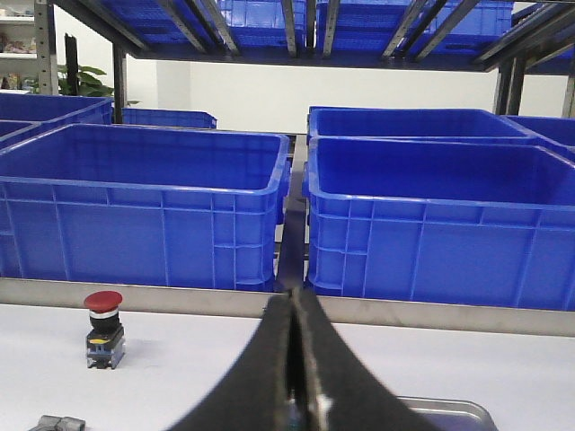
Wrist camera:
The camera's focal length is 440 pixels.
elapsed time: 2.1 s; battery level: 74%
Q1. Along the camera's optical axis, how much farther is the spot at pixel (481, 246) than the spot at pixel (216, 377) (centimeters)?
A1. approximately 8.5 cm

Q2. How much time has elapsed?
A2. The elapsed time is 2.1 s.

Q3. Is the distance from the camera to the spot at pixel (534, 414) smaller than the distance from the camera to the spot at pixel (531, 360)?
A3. yep

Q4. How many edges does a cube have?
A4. A cube has 12 edges.

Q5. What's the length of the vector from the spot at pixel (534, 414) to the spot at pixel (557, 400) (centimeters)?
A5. approximately 4.3 cm

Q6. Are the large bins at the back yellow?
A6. No, the large bins at the back are blue.

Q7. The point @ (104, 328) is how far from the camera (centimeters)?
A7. approximately 47.0 cm

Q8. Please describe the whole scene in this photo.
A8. Large blue plastic bins sit on a rack behind a white work surface, with more bins on a shelf above. On the left of the surface stands a small object with a red top and a dark lower part, and a grey metallic item is partly visible at the bottom left. A dark, blurry gripper reaches up from the bottom of the view, in front of a grey tray.

